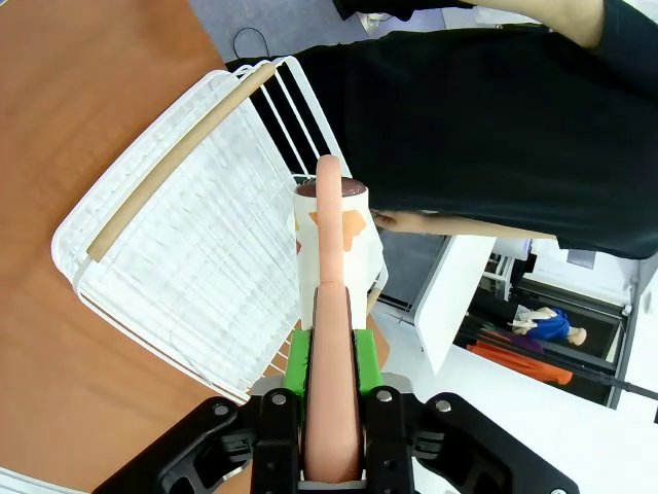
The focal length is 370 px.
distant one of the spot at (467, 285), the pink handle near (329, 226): spot at (467, 285)
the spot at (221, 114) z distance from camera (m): 0.3
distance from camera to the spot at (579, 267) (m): 4.5
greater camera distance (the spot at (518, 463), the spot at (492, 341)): spot at (492, 341)
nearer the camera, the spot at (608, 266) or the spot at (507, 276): spot at (507, 276)
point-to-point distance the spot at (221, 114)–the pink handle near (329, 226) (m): 0.2
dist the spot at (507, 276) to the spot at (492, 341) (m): 0.8
